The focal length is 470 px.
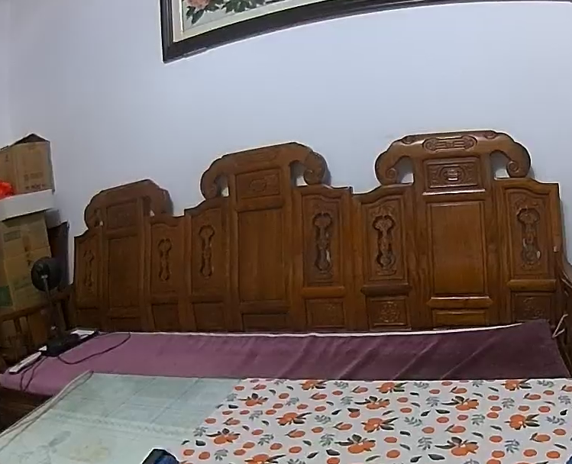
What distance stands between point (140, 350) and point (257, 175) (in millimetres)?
796

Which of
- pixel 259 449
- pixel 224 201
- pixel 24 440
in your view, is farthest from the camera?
pixel 224 201

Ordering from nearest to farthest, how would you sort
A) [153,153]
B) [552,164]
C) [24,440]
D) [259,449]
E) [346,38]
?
1. [259,449]
2. [24,440]
3. [552,164]
4. [346,38]
5. [153,153]

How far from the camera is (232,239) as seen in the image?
1.825 m

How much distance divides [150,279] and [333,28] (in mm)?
1252

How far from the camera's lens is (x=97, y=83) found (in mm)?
2113

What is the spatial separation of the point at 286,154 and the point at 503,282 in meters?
0.894

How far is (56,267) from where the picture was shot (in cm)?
198.0

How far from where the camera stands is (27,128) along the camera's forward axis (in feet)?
7.771

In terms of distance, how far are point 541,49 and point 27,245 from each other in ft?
7.552

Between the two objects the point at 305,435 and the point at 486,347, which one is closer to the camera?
the point at 305,435

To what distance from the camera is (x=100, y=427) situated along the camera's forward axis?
0.889 m

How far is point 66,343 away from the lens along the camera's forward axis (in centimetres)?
186.0

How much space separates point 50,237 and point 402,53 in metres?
1.895

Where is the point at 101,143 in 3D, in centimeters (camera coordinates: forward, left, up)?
(214.0, 89.9, 45.6)

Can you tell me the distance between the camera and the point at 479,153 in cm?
145.8

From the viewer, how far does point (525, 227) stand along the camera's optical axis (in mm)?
1388

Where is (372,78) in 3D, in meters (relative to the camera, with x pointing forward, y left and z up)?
(1.608, -0.285, 0.556)

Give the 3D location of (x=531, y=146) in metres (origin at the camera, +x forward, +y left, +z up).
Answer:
(1.412, -0.801, 0.318)

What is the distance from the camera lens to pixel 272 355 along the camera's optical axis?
1.434 metres

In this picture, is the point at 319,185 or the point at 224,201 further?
the point at 224,201

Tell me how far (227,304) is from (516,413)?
127.6 cm

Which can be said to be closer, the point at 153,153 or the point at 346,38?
the point at 346,38
